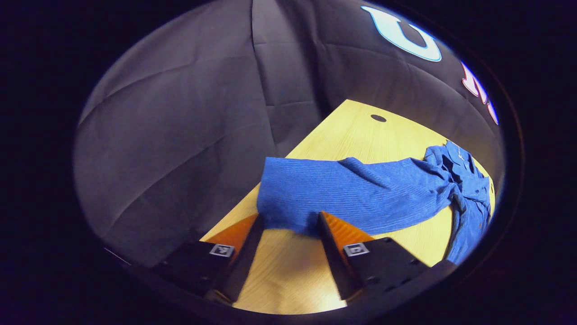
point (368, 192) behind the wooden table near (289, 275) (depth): 7.1 centimetres.
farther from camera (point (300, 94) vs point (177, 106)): Point (300, 94).
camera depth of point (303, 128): 67.3 centimetres.
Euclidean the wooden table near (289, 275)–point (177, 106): 51.6 centimetres.
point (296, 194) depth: 18.1 centimetres.
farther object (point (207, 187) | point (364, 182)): Point (207, 187).
